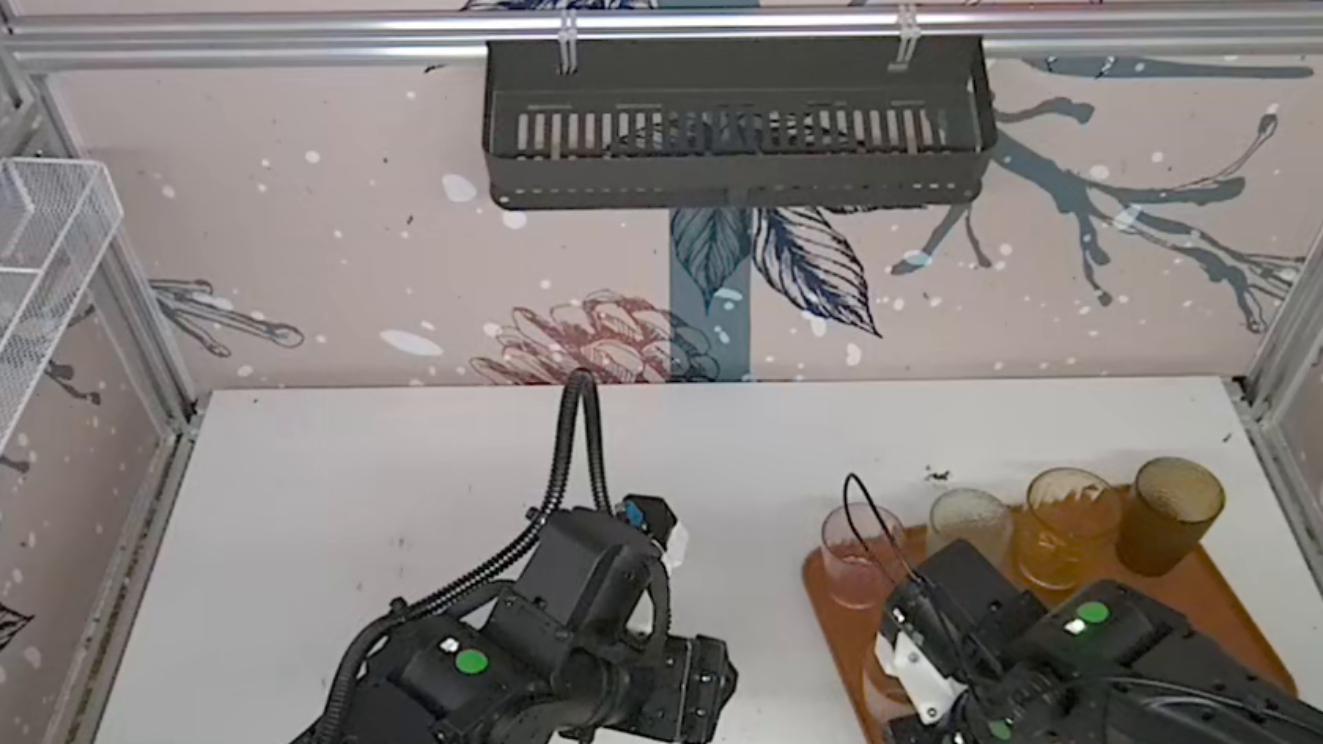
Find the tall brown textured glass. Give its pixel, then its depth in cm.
(1175, 500), 106.0 cm
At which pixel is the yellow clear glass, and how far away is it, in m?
(1061, 504), 1.059 m
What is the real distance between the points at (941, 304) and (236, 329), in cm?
74.0
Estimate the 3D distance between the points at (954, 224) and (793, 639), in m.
0.44
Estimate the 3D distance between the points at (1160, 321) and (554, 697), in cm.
90.5
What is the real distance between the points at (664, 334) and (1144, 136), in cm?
49.7
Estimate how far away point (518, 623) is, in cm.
60.6
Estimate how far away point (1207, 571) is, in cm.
106.4
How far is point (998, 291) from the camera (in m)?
1.18
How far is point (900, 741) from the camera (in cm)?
72.9
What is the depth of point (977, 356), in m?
1.25
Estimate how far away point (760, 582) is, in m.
1.06
